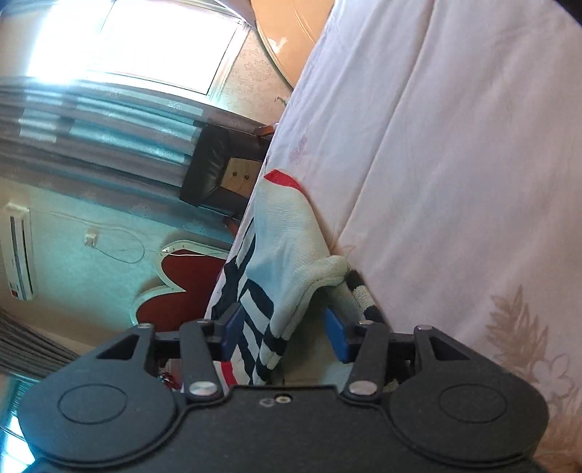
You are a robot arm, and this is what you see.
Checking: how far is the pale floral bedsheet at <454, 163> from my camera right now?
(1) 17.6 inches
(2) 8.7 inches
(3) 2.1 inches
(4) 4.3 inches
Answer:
(4)
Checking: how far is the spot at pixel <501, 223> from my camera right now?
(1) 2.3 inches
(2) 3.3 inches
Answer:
(2)
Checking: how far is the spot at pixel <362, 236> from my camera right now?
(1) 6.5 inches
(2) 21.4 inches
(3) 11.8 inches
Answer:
(1)
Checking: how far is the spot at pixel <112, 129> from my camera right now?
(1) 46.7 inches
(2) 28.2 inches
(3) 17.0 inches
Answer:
(1)
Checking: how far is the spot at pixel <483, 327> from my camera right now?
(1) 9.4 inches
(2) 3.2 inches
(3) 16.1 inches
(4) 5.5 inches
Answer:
(2)
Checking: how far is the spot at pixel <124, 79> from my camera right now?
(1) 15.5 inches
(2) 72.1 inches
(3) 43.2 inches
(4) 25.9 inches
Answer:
(3)
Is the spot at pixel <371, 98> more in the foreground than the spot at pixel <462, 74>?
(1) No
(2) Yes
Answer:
(1)
